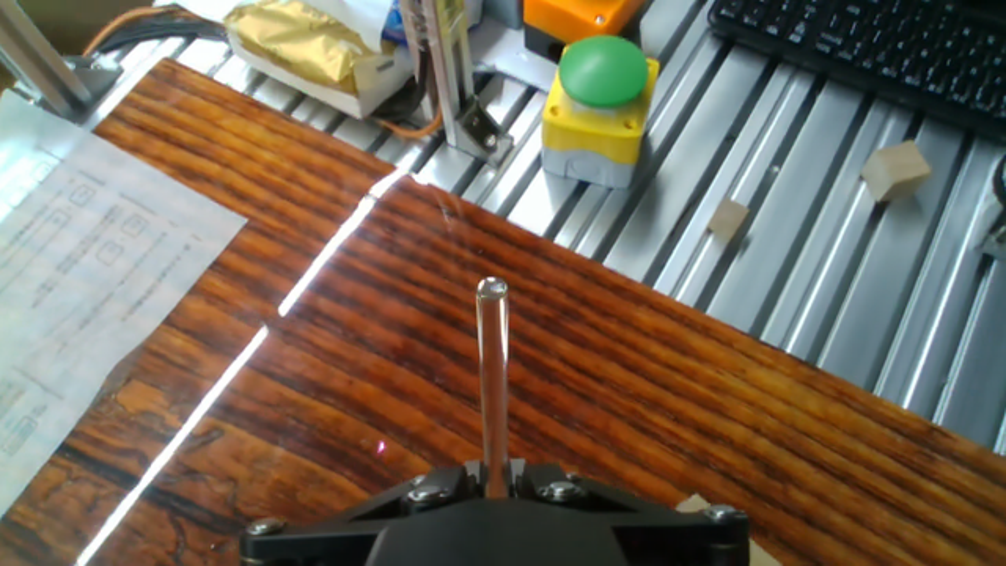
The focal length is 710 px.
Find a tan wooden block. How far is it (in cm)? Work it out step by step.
Position in the image: (896, 173)
Opposite edges: (883, 148), (908, 195)
Size in pixels = √((908 - 883)² + (195 - 148)²) = 53 px
Actual size ≈ 3.9 cm
Distance = focal length × actual size / size in pixels = 710 × 3.9 / 53 = 52.2 cm
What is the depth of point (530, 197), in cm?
53.0
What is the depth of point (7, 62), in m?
0.51
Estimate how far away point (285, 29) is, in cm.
53.4
